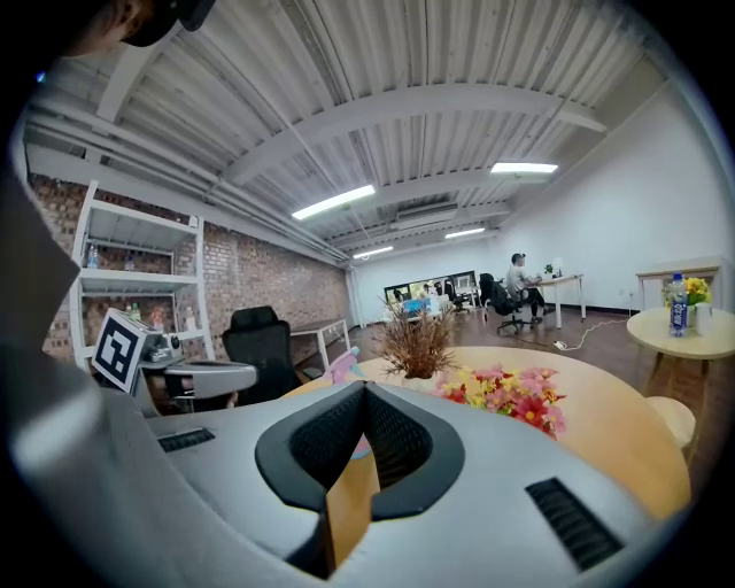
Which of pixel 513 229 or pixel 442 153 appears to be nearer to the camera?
pixel 442 153

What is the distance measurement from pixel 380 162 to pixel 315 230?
2.473m

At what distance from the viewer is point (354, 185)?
115.31 inches

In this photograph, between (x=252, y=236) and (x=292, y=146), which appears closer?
(x=292, y=146)

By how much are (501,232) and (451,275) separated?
225.9 cm

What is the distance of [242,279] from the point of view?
267.4cm

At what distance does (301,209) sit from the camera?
2.424m

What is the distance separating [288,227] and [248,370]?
3.750 metres

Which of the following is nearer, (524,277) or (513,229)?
(524,277)

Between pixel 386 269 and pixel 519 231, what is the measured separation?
4.205 metres

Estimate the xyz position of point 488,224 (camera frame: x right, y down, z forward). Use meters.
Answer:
(4.120, -2.292, 5.030)

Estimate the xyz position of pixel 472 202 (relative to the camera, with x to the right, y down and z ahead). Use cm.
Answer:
(290.8, -247.5, 410.5)

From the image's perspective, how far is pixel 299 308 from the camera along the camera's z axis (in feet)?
12.759

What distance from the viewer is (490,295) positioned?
255.1cm

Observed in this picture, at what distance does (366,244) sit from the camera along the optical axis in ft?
17.432

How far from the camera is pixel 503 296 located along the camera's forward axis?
241.5 cm

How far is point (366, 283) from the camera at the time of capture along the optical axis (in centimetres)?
579.4
